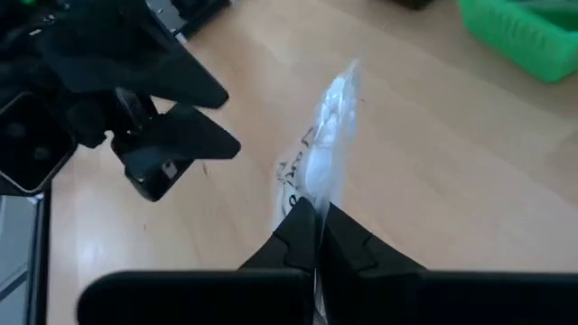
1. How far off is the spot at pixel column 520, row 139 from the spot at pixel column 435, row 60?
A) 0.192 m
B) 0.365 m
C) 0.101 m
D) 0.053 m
C
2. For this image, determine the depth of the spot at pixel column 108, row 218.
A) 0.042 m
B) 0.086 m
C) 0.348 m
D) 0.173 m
C
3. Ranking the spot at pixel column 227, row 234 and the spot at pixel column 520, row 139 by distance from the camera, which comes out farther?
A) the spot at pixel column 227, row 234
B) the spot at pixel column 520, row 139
A
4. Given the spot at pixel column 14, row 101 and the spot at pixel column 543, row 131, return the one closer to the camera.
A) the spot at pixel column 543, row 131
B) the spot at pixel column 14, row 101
B
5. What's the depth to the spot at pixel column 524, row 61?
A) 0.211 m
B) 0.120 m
A
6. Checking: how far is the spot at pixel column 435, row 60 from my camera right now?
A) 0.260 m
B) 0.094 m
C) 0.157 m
A
